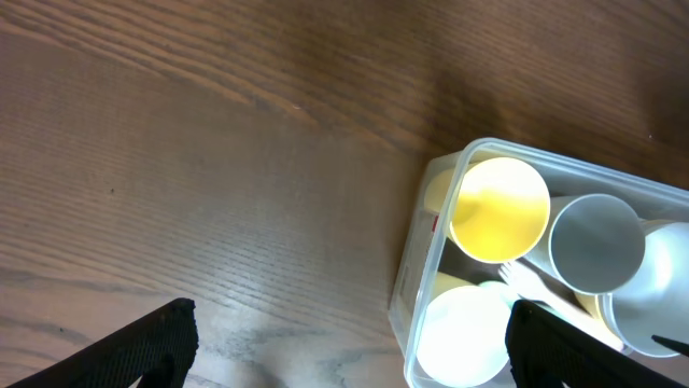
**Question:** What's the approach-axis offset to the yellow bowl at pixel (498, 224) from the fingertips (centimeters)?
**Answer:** Around 17.5 cm

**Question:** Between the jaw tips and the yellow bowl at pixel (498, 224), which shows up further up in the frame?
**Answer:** The yellow bowl at pixel (498, 224)

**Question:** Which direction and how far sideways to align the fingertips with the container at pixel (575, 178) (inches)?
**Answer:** 6.7 in to the right

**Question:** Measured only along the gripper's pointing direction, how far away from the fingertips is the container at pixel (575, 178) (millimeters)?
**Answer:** Around 168 mm

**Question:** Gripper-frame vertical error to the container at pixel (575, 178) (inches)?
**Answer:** 1.2 in down

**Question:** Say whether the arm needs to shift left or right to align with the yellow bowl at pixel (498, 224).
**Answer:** Right

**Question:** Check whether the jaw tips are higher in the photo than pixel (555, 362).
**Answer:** Yes

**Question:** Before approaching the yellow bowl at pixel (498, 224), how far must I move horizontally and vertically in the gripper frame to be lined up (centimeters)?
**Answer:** 12.4 cm to the right / 7.6 cm down

